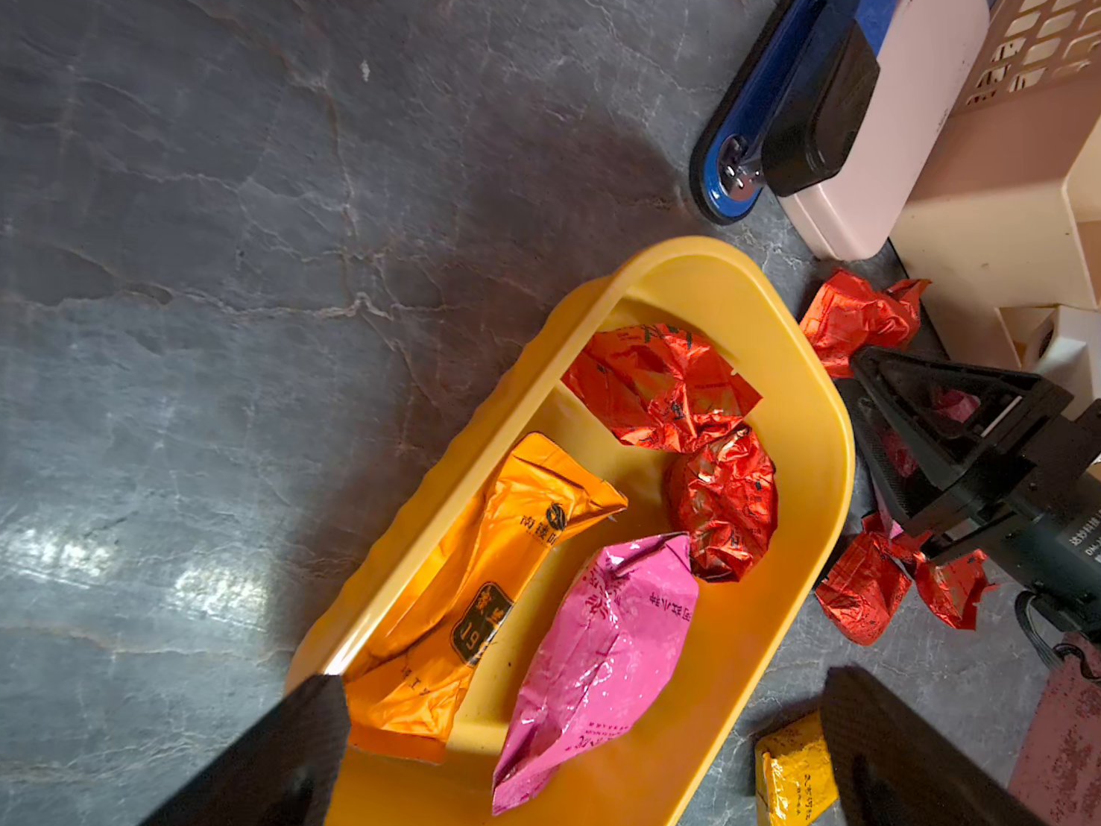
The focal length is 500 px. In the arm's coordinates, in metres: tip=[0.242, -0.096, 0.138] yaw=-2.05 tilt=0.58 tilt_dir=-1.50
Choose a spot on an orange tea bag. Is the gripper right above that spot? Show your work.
Orange tea bag: at (486, 580)
Spot straight below the gripper: (449, 514)
Offset right in the picture ~ 0.012 m
Offset up in the picture ~ -0.026 m
Picture right, in the arm's axes = (cos(yaw), sin(yaw)) = (cos(-2.05), sin(-2.05)) = (-0.461, -0.887)
Picture up, in the arm's axes = (-sin(yaw), cos(yaw)) = (0.887, -0.461)
Move = offset right * picture right + offset up * picture up = 0.012 * (-0.461, -0.887) + (-0.026) * (0.887, -0.461) = (-0.029, 0.001) m
Goal = tip + move = (0.242, -0.096) + (-0.029, 0.001) = (0.213, -0.095) m
Length of the move = sqrt((-0.029)**2 + 0.001**2) = 0.029 m
Lined up (within 0.02 m)? 0.029 >= 0.02, so no
